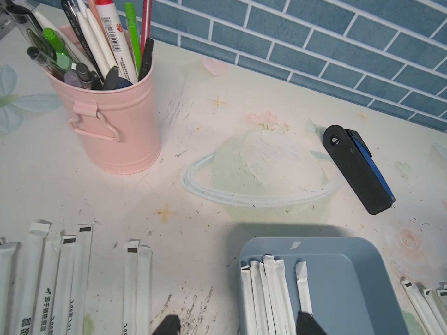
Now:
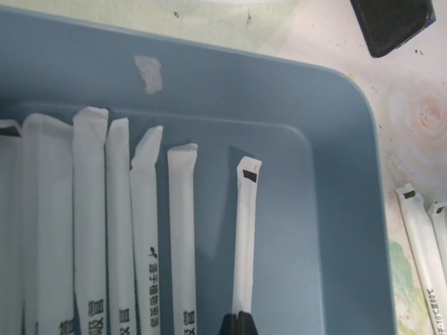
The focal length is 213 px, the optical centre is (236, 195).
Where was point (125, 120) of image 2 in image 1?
[282, 260]
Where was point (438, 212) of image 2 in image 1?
[427, 294]
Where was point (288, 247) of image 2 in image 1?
[353, 315]
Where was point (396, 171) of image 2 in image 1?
[398, 271]
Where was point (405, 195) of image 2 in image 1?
[406, 285]
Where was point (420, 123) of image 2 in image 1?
[404, 244]
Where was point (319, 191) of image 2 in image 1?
[361, 285]
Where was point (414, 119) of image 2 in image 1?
[399, 241]
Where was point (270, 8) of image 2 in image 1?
[321, 201]
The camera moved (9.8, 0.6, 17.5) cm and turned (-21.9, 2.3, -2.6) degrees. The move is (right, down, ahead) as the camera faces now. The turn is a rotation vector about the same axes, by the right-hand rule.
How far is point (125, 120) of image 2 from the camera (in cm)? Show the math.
Match in image 1: (282, 260)
Lens distortion: small, but non-square pixels can throw off triangulation
Estimated depth ~ 10.4 cm
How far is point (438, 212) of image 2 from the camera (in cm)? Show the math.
Match in image 1: (427, 294)
Lens distortion: small, but non-square pixels can throw off triangulation
Estimated depth ~ 16.9 cm
